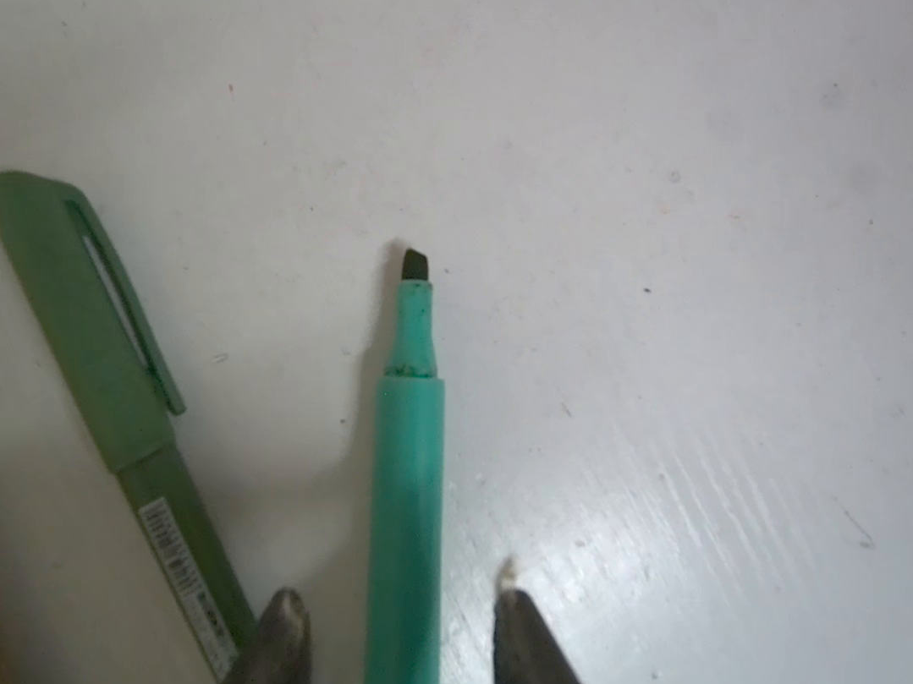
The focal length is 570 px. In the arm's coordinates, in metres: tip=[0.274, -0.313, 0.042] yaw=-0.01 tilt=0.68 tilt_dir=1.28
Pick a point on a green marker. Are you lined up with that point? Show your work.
Green marker: at (404, 499)
Going straight down, the gripper lands at: (386, 592)
Error right in the image ≈ 0.003 m
Error up in the image ≈ 0.016 m
Image right, in the arm's axes = (cos(yaw), sin(yaw)) = (cos(-0.01), sin(-0.01)) = (1.000, -0.010)
Image up, in the arm's axes = (-sin(yaw), cos(yaw)) = (0.010, 1.000)
Move = error right × image right + error up × image up = 0.003 × (1.000, -0.010) + 0.016 × (0.010, 1.000) = (0.003, 0.016) m
Target = tip + move = (0.274, -0.313) + (0.003, 0.016) = (0.277, -0.297) m
Distance to move = √(0.003² + 0.016²) = 0.016 m
Lined up (within 0.02 m)? 0.016 < 0.02, so yes
